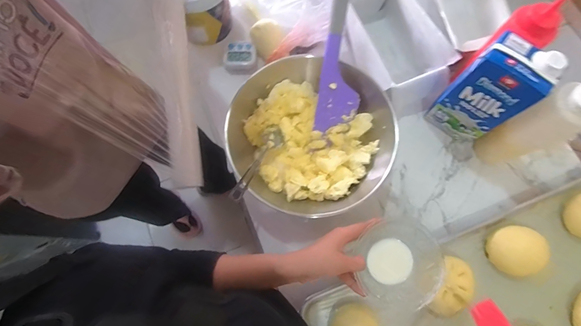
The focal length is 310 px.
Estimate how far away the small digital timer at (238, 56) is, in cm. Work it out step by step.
Opposite edges: (223, 56), (256, 56)
Real size ≈ 6.7 cm
Apparent size = 256 - 223 = 33 px
Distance from the camera = focal length · real size / apparent size = 310 · 6.7 / 33 = 62.9 cm
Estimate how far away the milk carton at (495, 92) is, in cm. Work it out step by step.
Opposite edges: (460, 139), (552, 50)
Real size ≈ 20.2 cm
Apparent size = √((552 - 460)² + (139 - 50)²) = 128 px
Distance from the camera = focal length · real size / apparent size = 310 · 20.2 / 128 = 48.9 cm
